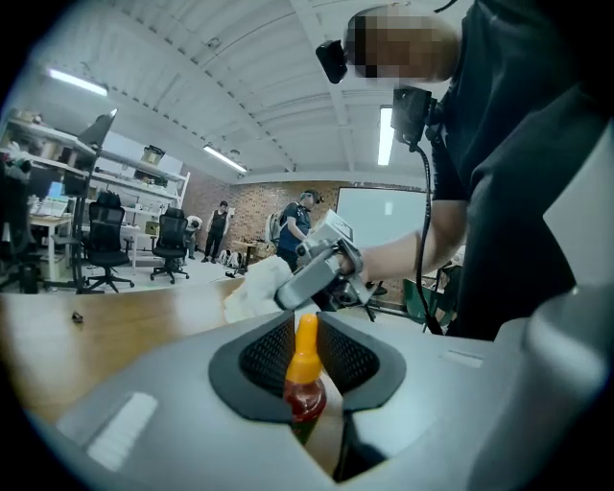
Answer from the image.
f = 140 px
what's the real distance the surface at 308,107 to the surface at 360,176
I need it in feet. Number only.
5.8
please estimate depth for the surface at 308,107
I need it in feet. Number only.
5.6
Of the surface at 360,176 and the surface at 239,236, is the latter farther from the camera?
yes
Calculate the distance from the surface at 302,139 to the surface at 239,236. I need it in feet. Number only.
9.7
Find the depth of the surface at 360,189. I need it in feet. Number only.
5.2
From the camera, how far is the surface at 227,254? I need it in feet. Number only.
12.2
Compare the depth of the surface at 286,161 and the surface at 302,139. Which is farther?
surface at 286,161
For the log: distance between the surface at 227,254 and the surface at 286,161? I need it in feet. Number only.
9.5
